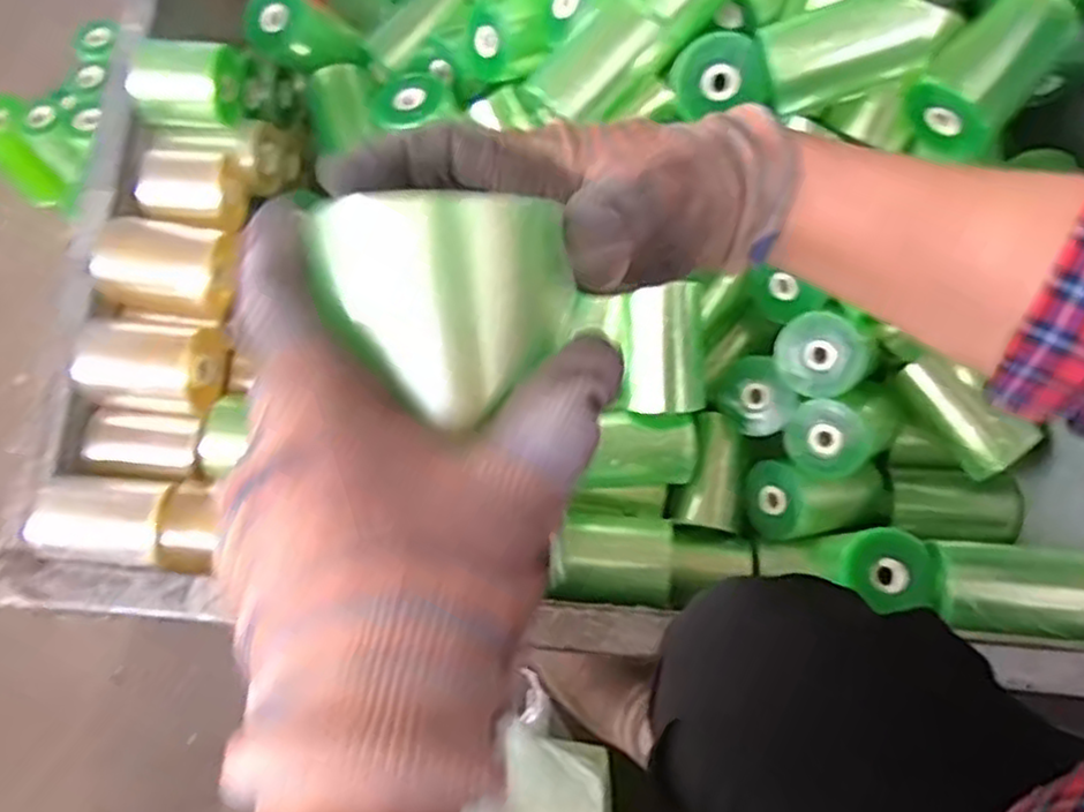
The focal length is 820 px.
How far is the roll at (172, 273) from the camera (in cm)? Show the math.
Opposite edges: (90, 256), (234, 279)
True size ≈ 11.5 cm
Size in pixels = √((234 − 90)² + (279 − 256)²) = 146 px
Distance from the camera = focal length × true size ÷ size in pixels = 820 × 11.5 ÷ 146 = 64.6 cm
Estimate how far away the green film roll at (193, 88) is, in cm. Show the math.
Opposite edges: (125, 82), (242, 82)
True size ≈ 9.7 cm
Size in pixels = 242 − 125 = 117 px
Distance from the camera = focal length × true size ÷ size in pixels = 820 × 9.7 ÷ 117 = 68.0 cm
